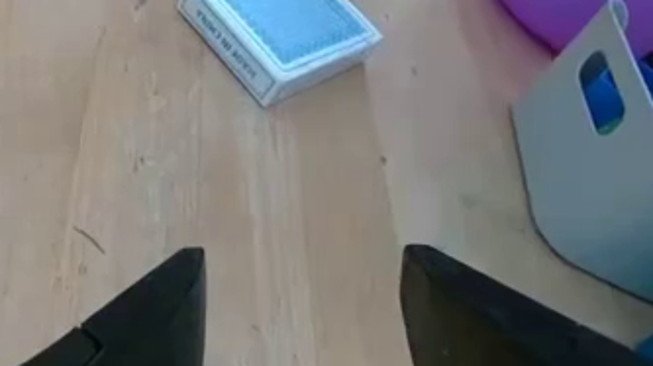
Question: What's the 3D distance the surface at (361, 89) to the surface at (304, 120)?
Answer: 5.2 centimeters

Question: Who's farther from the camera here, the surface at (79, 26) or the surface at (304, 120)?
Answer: the surface at (304, 120)

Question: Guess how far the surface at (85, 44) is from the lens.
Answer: 24.6 centimeters

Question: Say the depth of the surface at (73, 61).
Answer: 23.8 centimeters

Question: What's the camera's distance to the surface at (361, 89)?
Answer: 33.5 centimeters

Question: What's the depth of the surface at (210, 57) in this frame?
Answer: 28.4 centimeters

